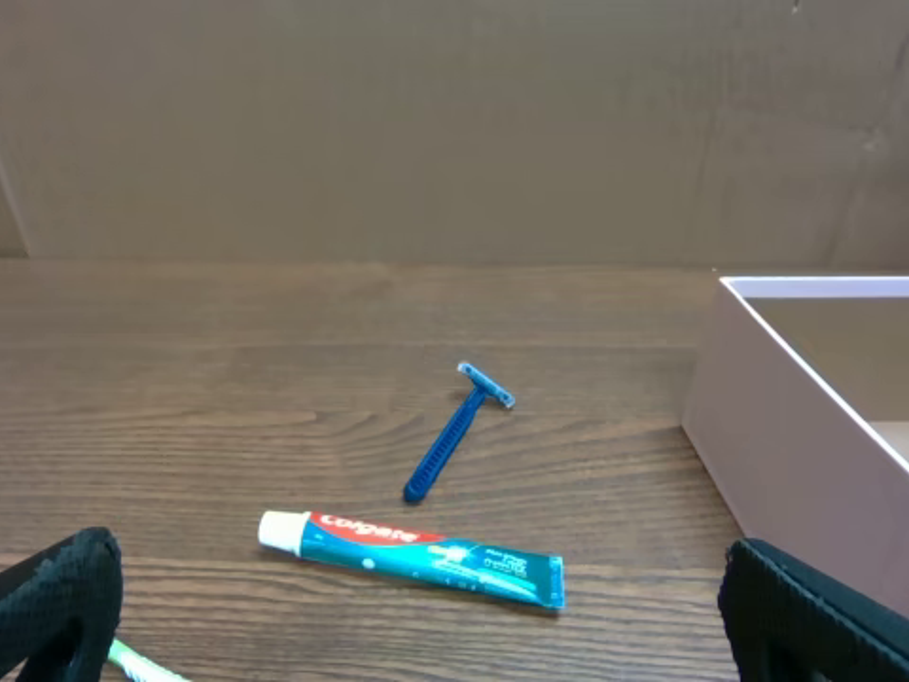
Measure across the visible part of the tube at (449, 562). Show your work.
Physical size: about 14.3 cm
Opposite edges: (260, 529), (562, 583)
Apparent size = sqrt((562 - 260)^2 + (583 - 529)^2) = 307 px
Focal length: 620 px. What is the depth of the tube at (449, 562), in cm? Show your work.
Depth = focal length * physical size / apparent size = 620 * 14.3 / 307 = 28.9 cm
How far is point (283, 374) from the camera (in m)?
0.44
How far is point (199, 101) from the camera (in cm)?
54.3
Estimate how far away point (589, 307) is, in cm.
53.0
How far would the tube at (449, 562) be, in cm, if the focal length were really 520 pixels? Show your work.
Depth = focal length * physical size / apparent size = 520 * 14.3 / 307 = 24.2 cm
